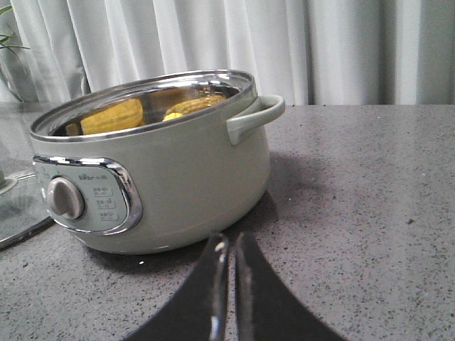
Check whether the width of the pot is under 52 cm. (yes/no)
Yes
Is the yellow corn at (x=125, y=115) nearer the camera than the pot, or is it the reverse?
The pot
How far do you reckon the pot at (x=155, y=185) is from the yellow corn at (x=125, y=115)? A rough figure will do.
20 cm
